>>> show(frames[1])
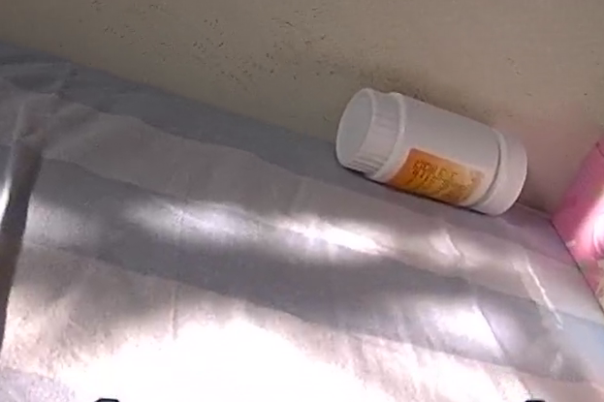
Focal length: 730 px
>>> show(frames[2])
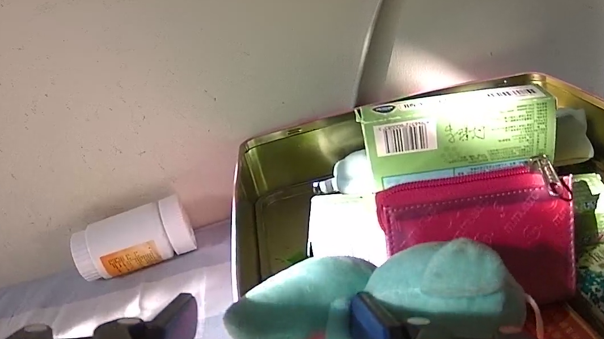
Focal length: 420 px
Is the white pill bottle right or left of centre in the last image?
left
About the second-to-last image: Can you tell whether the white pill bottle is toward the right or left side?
right
